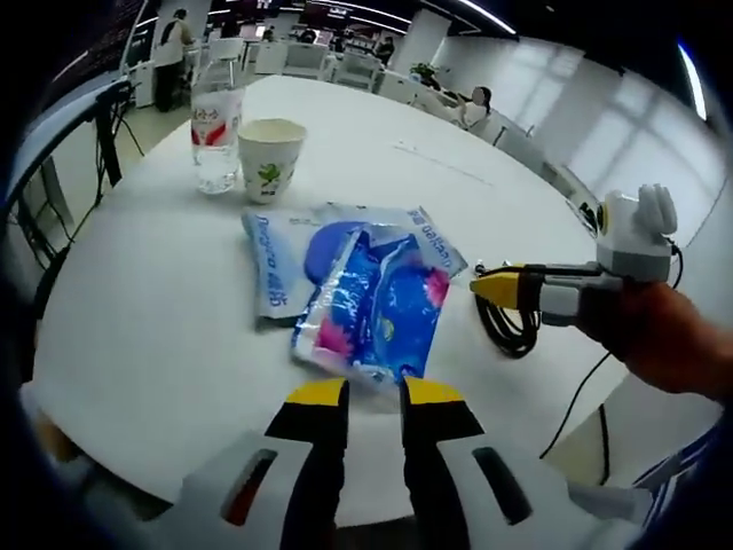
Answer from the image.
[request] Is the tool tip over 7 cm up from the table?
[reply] no
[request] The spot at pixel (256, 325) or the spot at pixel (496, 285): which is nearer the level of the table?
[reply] the spot at pixel (256, 325)
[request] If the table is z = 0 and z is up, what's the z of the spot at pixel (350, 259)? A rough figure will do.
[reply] 2 cm
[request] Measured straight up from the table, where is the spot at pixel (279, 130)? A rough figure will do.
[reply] 7 cm
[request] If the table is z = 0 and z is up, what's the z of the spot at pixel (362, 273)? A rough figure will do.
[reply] 2 cm
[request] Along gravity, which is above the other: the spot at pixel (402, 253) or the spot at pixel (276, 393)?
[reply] the spot at pixel (402, 253)
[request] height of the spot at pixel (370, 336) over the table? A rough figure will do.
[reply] 3 cm
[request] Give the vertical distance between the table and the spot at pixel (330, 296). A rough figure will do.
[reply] 2 cm
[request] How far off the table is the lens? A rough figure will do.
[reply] 18 cm
